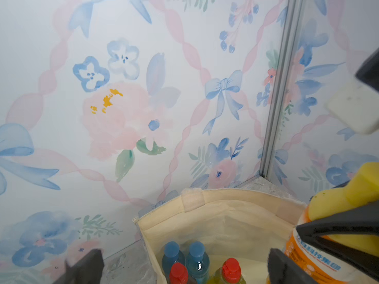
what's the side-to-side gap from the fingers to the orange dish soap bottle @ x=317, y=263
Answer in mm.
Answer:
123 millimetres right
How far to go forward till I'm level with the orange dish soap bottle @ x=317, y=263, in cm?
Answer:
4 centimetres
